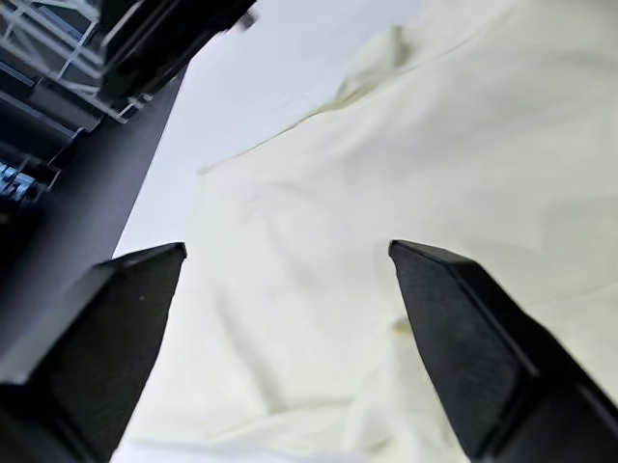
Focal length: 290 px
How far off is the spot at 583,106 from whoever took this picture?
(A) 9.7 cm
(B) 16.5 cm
B
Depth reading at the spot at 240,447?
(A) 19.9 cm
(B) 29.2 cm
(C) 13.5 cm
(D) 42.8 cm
A
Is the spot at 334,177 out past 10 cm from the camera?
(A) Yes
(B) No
A
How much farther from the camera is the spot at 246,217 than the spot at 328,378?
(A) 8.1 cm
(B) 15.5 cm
B
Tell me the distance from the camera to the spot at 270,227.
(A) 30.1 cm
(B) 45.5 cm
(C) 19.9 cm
A
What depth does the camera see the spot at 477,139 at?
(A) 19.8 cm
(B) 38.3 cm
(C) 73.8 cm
A
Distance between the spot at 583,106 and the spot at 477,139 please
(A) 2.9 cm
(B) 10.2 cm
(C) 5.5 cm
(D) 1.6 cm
C
